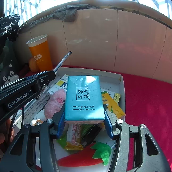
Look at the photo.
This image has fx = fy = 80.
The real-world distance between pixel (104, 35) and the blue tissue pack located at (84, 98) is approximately 24.2cm.
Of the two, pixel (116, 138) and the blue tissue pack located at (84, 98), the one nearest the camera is pixel (116, 138).
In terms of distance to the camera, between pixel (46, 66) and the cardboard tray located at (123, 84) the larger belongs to pixel (46, 66).
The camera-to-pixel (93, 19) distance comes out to 20.3cm.
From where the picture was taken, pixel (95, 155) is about 9.9cm away.
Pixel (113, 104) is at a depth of 15.3cm.
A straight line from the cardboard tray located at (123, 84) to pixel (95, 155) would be 19.3cm long.
